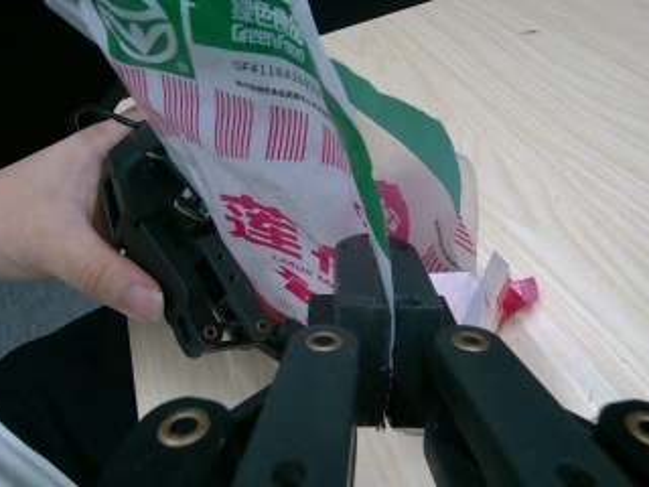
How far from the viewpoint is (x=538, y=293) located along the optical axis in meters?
0.227

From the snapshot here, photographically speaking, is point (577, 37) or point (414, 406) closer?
point (414, 406)

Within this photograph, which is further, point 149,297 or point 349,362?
point 149,297

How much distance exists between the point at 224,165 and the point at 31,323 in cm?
121.1

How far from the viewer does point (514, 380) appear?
0.206 ft

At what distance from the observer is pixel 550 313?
220 millimetres

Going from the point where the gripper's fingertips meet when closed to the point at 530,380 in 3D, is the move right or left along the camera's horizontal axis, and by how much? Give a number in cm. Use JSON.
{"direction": "right", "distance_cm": 1.9}

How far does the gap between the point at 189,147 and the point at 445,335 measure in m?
0.076

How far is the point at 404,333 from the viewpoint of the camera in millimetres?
82

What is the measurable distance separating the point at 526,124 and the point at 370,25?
0.678ft

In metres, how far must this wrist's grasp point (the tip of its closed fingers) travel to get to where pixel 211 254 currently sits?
0.086

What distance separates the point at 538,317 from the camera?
0.719 ft

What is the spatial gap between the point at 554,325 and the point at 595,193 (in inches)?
3.93

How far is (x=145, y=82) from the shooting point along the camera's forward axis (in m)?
0.121

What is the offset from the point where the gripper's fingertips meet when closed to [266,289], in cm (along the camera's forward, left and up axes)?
(5.5, 3.3, -0.9)

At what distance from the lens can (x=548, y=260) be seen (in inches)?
9.40

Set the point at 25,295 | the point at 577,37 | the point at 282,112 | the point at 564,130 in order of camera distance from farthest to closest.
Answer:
the point at 25,295 → the point at 577,37 → the point at 564,130 → the point at 282,112

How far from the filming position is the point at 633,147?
0.284 meters

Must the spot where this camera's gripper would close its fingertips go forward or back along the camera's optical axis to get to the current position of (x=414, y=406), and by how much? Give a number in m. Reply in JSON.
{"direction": "back", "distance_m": 0.029}

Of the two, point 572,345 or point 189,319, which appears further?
point 572,345

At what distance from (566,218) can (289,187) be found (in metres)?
0.210

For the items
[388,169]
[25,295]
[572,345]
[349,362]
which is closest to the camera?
[349,362]

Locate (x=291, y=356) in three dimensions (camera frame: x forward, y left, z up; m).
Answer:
(0.070, 0.005, -0.018)

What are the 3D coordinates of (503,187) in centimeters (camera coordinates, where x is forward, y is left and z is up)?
(27.6, -11.4, 3.5)

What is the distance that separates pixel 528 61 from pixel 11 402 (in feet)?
1.541

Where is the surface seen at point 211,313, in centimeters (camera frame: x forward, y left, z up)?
(18.2, 4.6, -2.9)

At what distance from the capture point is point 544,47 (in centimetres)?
37.1
